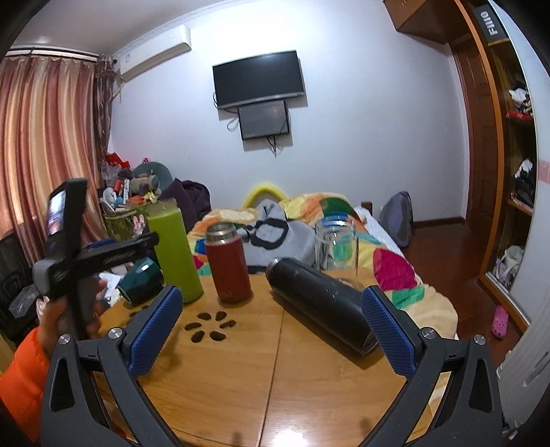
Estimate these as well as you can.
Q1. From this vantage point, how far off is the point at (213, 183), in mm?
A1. 1907

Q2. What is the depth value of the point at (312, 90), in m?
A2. 1.507

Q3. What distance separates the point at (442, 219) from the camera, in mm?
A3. 1758

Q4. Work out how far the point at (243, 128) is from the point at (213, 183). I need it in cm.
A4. 58.1

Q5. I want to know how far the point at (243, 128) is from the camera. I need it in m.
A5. 1.640

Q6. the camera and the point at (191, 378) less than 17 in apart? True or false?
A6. True

